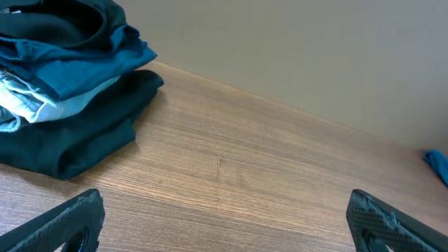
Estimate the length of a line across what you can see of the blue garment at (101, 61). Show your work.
True size ≈ 18.7 cm
Edge pixels: (9, 68), (153, 58)
Size in the image = √((153 - 9)² + (68 - 58)²) = 144 px
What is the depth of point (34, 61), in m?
0.24
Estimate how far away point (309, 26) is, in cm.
56.1
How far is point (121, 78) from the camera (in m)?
0.37
